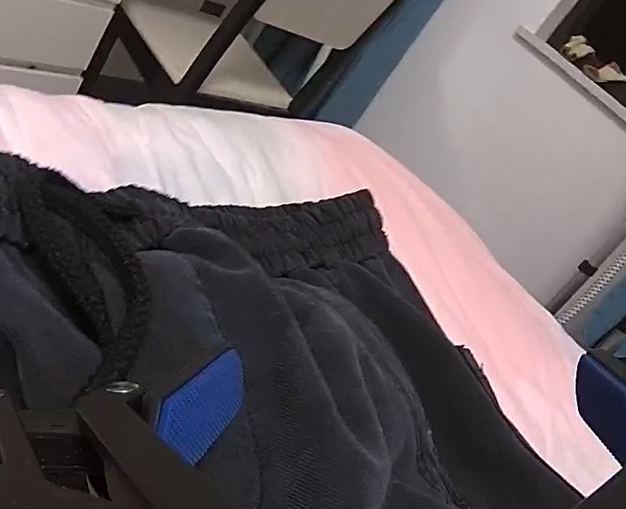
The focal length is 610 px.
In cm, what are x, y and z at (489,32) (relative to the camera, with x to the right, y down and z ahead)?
(49.6, -63.5, 161.9)

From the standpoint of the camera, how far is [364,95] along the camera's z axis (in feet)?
6.010

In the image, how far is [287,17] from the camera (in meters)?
1.071

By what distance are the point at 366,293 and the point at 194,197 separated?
0.131 m

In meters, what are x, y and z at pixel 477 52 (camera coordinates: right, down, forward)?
(0.464, -0.581, 1.646)

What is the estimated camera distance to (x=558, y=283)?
61.04 inches

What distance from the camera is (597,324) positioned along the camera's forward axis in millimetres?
1236

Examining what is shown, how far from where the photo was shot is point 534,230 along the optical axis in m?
1.578

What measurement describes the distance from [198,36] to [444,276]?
101.9 centimetres

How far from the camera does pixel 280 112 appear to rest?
1.316 m

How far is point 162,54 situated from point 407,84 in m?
0.874

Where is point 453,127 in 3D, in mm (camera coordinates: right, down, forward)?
(401, -367, 1705)

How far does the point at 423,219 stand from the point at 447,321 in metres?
0.136

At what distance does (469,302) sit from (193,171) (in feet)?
0.841

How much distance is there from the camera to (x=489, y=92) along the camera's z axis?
5.357 ft

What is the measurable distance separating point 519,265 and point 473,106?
18.52 inches

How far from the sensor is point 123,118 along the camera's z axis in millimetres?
423

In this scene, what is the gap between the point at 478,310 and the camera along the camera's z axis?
20.21 inches
